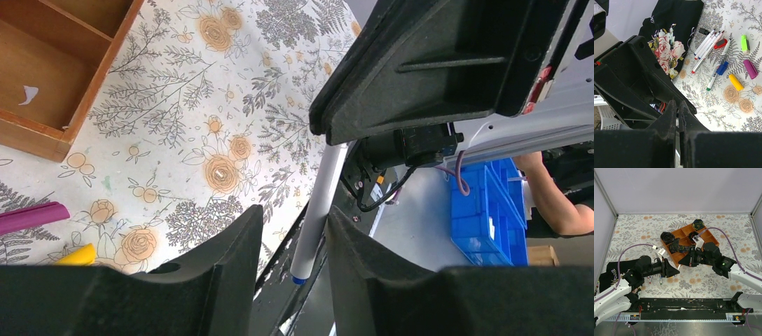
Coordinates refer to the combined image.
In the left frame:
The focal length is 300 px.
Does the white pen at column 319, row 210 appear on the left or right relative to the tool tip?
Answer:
right
